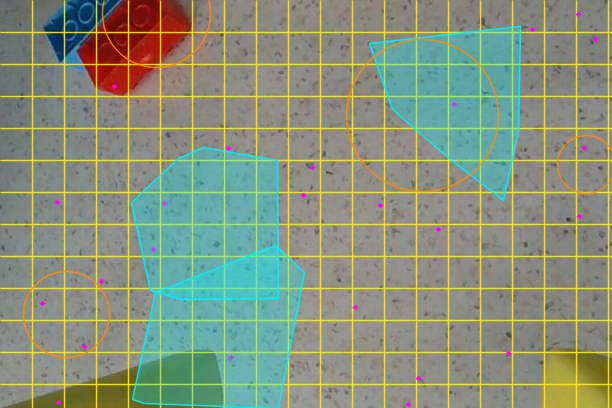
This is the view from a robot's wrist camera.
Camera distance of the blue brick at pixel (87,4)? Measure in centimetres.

30.1 cm

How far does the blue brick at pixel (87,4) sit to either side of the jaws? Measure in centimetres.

left 17.6 cm

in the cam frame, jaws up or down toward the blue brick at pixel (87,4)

up

